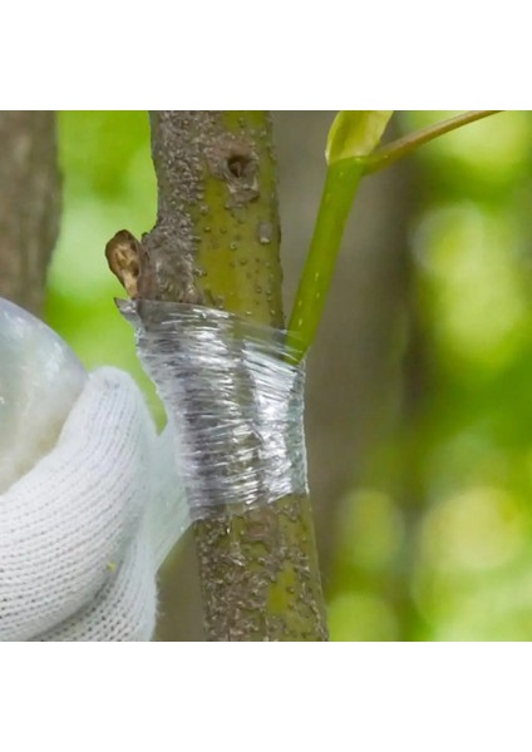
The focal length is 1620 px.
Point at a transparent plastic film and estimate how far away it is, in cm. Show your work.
Pixel: (226, 404)
Opposite edges: (176, 303), (271, 501)
Apparent size = √((271 - 176)² + (501 - 303)²) = 220 px
Physical size ≈ 5.5 cm
Depth = focal length · physical size / apparent size = 1620 · 5.5 / 220 = 40.5 cm
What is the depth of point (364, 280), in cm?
42.2
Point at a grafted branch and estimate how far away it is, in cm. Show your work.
Pixel: (246, 285)
Opposite edges: (201, 112), (269, 638)
Apparent size = √((269 - 201)² + (638 - 112)²) = 530 px
Physical size ≈ 12.8 cm
Depth = focal length · physical size / apparent size = 1620 · 12.8 / 530 = 39.1 cm
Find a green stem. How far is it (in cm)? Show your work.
Pixel: (338, 218)
Opposite edges: (287, 341), (471, 110)
Apparent size = √((471 - 287)² + (341 - 110)²) = 295 px
Physical size ≈ 7.6 cm
Depth = focal length · physical size / apparent size = 1620 · 7.6 / 295 = 41.7 cm
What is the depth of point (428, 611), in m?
0.419
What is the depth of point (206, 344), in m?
0.398
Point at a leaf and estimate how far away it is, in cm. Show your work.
Pixel: (355, 133)
Opposite edges: (325, 154), (392, 110)
Apparent size = √((392 - 325)² + (154 - 110)²) = 80 px
Physical size ≈ 2.1 cm
Depth = focal length · physical size / apparent size = 1620 · 2.1 / 80 = 42.5 cm
